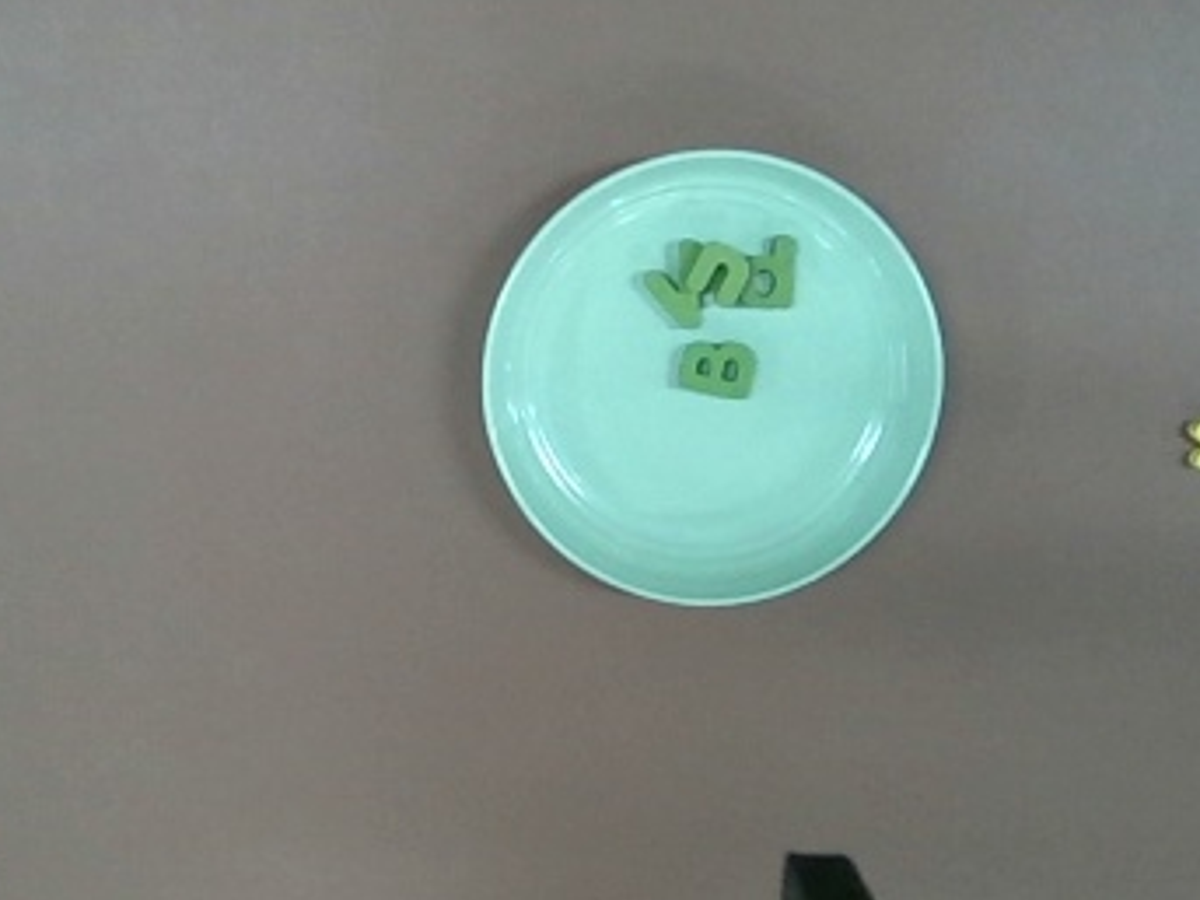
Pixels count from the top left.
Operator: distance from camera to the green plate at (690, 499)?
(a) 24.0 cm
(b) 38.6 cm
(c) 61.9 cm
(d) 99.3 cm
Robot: (c)
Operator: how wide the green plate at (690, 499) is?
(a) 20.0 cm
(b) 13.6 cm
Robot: (a)
